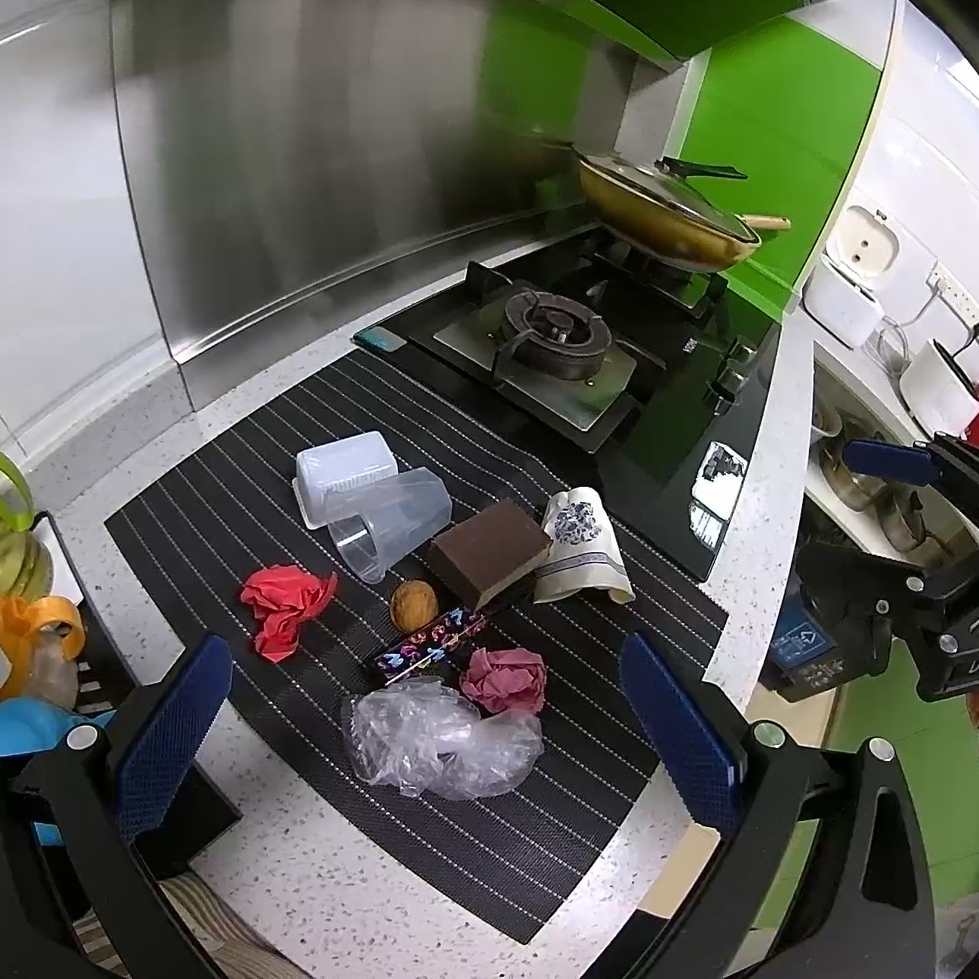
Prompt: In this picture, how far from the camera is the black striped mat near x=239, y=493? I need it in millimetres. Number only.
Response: 351

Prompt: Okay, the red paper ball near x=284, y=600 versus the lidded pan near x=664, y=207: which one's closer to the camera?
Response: red paper ball

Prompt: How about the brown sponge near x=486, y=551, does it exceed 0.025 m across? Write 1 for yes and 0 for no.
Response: 1

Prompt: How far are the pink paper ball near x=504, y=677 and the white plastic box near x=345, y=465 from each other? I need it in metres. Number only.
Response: 0.179

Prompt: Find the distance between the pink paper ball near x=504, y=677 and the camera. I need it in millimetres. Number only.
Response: 245

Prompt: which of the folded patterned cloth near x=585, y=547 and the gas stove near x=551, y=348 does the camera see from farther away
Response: gas stove

